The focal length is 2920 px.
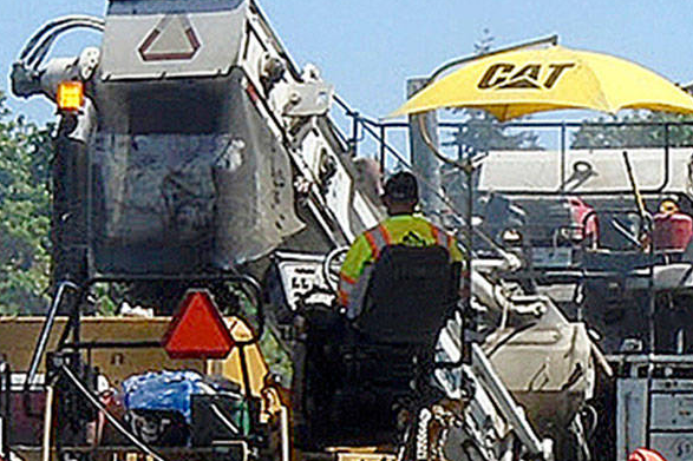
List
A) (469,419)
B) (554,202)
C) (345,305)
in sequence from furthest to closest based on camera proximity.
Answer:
(554,202)
(469,419)
(345,305)

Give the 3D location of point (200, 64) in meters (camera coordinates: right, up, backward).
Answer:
(-0.61, 0.70, -12.26)

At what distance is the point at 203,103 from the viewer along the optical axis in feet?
40.4

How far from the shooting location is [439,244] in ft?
39.2

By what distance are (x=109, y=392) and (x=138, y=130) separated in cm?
113

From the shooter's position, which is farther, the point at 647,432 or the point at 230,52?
the point at 647,432

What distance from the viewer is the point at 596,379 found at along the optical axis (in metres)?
17.1

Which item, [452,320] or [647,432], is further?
[647,432]

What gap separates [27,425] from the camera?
12609 mm

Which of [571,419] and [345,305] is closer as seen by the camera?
[345,305]

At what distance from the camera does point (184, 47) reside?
12.3 m

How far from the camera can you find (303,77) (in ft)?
42.2

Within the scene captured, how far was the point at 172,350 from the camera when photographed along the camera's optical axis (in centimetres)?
1234

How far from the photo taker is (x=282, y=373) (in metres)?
12.4

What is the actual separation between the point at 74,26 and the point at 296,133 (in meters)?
1.07

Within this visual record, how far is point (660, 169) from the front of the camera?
61.1ft

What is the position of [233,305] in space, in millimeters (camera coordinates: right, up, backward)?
(-490, -326, -12628)

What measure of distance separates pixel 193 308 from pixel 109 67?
108 centimetres

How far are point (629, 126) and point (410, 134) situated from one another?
1.44m

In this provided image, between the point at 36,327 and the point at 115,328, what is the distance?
441 mm

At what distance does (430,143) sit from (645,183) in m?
1.54

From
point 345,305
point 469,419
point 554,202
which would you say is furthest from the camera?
point 554,202

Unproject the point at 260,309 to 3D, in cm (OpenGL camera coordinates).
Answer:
(-37, -34, -1246)
